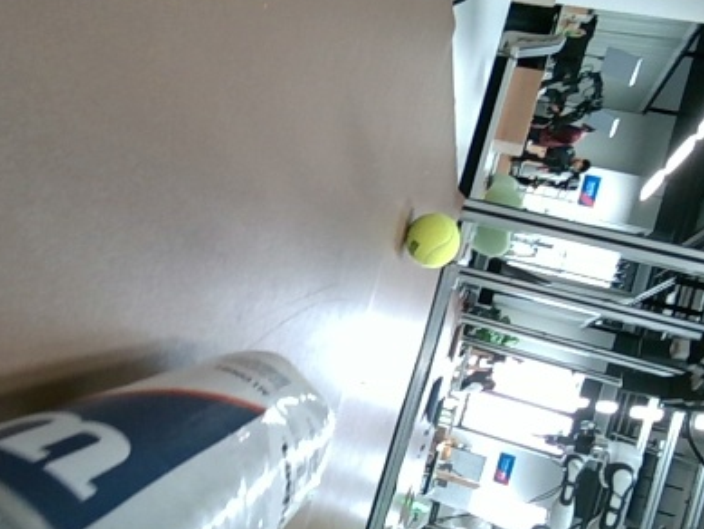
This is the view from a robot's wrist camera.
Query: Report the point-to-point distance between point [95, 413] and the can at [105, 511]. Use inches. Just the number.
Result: 1.5
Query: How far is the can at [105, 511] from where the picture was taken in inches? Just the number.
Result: 5.8
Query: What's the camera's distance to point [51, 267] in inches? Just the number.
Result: 7.7
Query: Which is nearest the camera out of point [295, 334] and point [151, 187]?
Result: point [151, 187]
